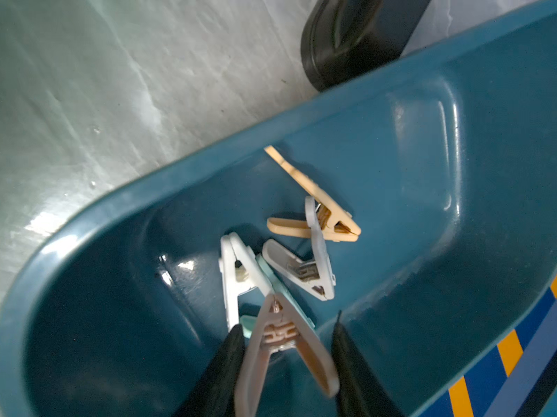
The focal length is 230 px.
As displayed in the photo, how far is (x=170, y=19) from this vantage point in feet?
0.322

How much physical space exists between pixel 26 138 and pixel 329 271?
148 mm

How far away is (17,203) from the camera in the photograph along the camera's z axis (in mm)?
100

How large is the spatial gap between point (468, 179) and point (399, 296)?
9.8 cm

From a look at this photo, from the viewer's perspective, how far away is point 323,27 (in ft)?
0.338

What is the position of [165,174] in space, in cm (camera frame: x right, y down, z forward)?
(-2.5, -0.7, 5.4)

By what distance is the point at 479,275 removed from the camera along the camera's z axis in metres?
0.167

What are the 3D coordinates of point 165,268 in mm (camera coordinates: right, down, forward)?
(-57, 29, 123)

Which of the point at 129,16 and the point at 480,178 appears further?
the point at 480,178

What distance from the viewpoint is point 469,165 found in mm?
164

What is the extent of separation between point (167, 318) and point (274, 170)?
0.092 m

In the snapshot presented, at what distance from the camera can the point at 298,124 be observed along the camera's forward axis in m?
0.060

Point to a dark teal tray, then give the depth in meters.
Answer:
[504, 181], 0.152 meters

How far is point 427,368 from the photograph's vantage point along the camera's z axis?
0.140 meters

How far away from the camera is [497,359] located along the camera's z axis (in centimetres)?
22.7

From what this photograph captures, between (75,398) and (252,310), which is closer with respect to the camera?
(75,398)

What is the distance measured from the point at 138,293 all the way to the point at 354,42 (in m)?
0.141

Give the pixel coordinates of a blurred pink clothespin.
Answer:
(280,347)

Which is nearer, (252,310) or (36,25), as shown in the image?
(36,25)
